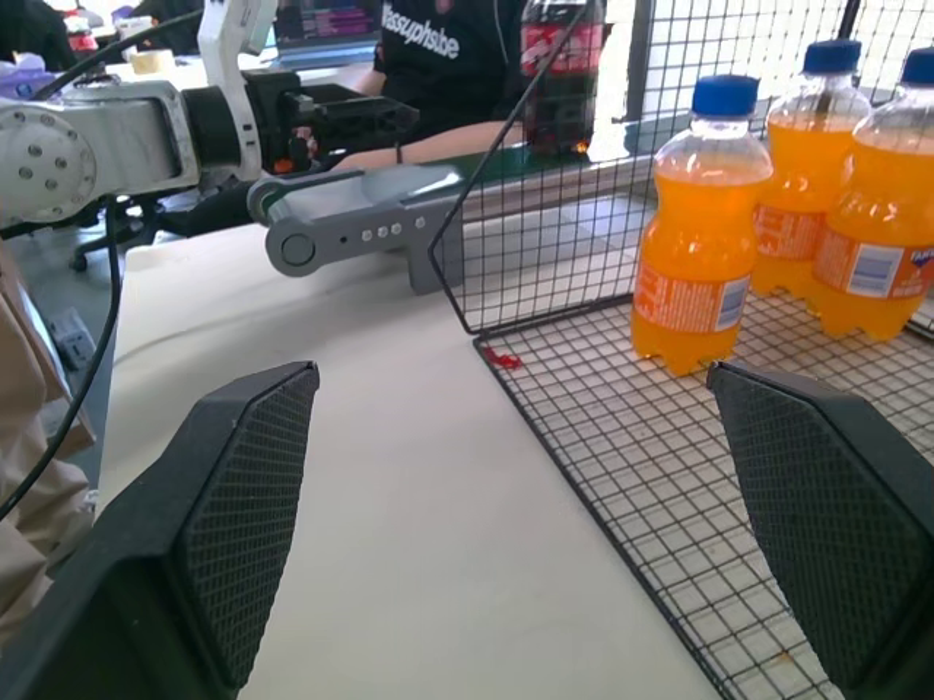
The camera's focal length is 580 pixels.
[INFO] the bottle at pixel (x=711, y=168) est. width (centimetres): 5.1
[INFO] the bottle at pixel (x=711, y=168) longest dimension (centimetres): 16.0
[INFO] the red label at pixel (x=851, y=266) or the bottle at pixel (x=711, y=168) nearer camera: bottle
